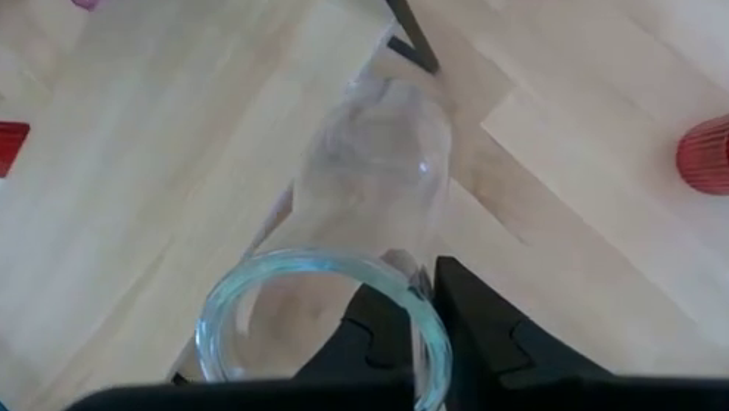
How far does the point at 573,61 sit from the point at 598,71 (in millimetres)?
22

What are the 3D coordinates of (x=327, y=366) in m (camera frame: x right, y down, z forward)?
(-0.005, 0.021, 0.063)

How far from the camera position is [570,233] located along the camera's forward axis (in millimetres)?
396

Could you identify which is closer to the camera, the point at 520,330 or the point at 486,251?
the point at 520,330

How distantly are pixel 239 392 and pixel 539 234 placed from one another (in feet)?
1.31

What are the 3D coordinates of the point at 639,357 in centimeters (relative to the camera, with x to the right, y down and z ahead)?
(22.3, 12.3, 38.2)

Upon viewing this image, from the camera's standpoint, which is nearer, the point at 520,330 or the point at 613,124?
the point at 520,330

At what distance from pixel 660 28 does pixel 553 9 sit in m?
0.08

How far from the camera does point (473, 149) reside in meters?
0.42

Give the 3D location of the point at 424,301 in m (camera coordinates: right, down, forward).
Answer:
(0.011, 0.017, 0.086)

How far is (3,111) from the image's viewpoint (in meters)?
0.56

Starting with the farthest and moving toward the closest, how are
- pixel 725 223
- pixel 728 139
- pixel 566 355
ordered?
pixel 725 223
pixel 728 139
pixel 566 355

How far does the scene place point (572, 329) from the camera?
0.40 metres

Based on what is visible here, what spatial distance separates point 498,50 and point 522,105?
0.170 feet

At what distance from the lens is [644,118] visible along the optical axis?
0.38 meters

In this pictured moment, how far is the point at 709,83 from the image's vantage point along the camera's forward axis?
1.205 feet

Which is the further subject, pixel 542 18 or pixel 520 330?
pixel 542 18

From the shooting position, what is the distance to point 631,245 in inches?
15.10

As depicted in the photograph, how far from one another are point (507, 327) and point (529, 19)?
1.293ft

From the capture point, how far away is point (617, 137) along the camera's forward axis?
0.39 m

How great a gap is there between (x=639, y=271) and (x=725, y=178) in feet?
0.33

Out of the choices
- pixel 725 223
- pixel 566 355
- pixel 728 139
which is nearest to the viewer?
pixel 566 355

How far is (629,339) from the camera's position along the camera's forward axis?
0.38 m
